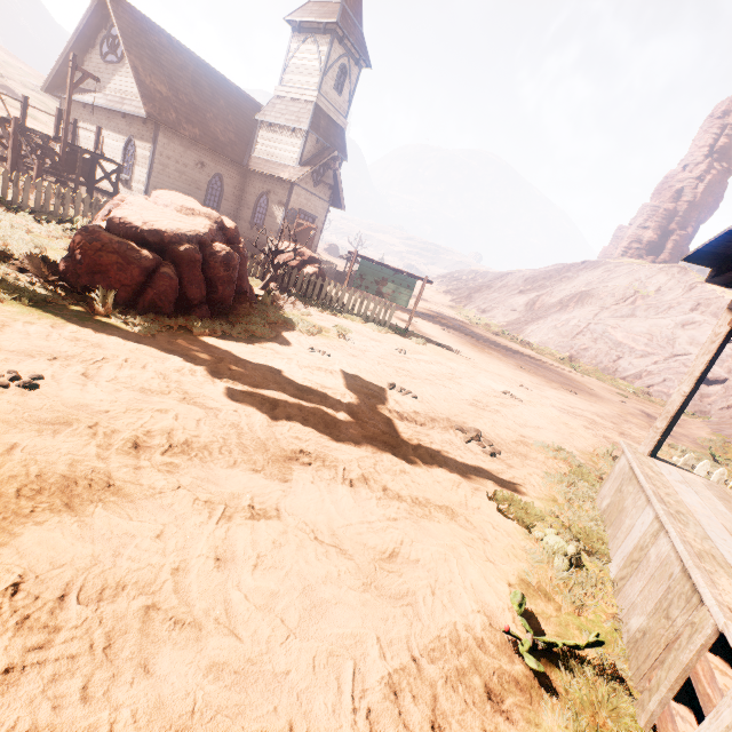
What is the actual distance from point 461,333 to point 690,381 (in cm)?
1897

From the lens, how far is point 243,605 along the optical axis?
7.09 feet

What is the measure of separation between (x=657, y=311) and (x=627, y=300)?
4.30 meters

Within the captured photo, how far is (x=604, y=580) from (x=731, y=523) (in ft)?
4.65

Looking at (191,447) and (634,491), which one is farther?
(634,491)

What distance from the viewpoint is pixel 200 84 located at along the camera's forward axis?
72.8 feet

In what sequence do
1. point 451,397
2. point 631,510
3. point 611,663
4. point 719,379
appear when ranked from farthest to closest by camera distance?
point 719,379, point 451,397, point 631,510, point 611,663

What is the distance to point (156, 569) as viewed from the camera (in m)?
2.19

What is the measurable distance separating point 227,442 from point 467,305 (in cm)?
5516

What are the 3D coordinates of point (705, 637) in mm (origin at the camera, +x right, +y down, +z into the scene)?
(1998, 1600, 2156)

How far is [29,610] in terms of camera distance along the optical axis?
1.78 m

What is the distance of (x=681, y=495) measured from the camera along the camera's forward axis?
12.7ft

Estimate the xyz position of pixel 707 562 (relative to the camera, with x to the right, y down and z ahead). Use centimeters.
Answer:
(243, 139, 260)

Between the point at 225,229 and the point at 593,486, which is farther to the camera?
the point at 225,229

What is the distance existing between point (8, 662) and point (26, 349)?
351 cm

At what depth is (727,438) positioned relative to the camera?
15.7 metres

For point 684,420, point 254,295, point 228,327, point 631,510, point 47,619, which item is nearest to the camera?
point 47,619

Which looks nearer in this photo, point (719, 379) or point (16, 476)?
point (16, 476)

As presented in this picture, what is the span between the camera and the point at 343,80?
22641 mm

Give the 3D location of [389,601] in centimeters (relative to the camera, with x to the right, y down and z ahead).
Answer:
(17, 165, 258)

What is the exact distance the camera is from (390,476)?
406cm

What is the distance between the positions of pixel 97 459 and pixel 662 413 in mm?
6495

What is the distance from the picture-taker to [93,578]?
2021mm
